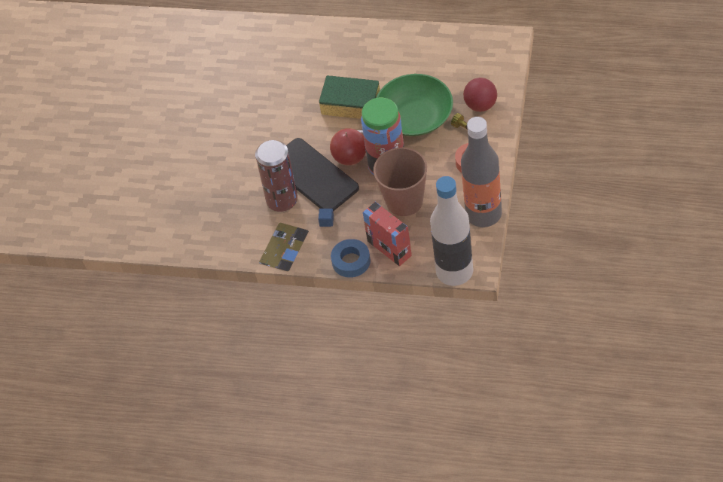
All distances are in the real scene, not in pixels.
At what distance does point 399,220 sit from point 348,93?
32.0 cm

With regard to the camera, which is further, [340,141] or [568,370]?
[568,370]

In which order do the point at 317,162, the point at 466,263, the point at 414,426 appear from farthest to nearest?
the point at 414,426 > the point at 317,162 > the point at 466,263

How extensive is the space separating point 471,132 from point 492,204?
0.175 m

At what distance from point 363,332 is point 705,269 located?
29.40 inches

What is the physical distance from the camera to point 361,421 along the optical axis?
13.265ft

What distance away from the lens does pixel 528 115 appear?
4.467 metres

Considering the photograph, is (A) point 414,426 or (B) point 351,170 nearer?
(B) point 351,170

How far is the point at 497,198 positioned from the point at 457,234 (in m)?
0.157

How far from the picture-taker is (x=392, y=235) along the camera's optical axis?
306.8 cm

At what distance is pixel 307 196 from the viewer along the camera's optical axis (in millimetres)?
3223

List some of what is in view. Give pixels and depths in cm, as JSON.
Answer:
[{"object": "sponge", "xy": [346, 96], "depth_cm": 330.1}, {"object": "jar", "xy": [380, 129], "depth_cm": 312.5}]

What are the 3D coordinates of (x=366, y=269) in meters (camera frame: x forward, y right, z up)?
(3.131, 0.008, -0.045)

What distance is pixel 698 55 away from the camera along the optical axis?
4.521m

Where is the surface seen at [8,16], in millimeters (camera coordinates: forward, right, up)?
(3533, -641, 408)

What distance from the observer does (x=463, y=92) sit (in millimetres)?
3285

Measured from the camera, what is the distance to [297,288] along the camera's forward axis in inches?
167.36

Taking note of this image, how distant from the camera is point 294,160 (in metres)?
3.267
